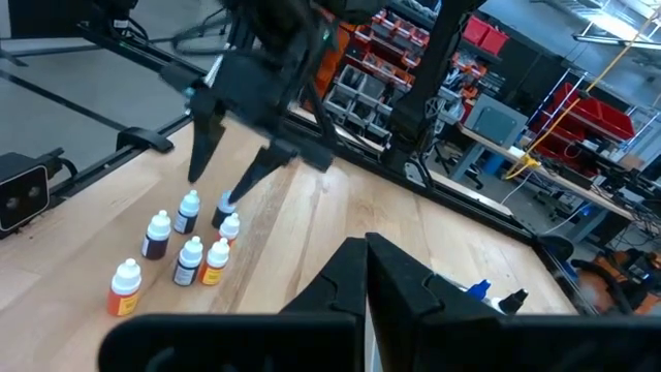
Is the white cap seen at (127, 278) narrow enough to fit in the gripper, which opens to 3 cm? yes
which way should the tiny white-capped bottle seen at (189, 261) move sideways to be horizontally centered in the image? one word please. right
As the camera sees it, how much left or right, up or down, and forward or back does the tiny white-capped bottle seen at (189, 261) need to travel to get to the white cap seen at (127, 278)? Use cm. 2.4 cm to the left; 0.2 cm down; 4.5 cm back
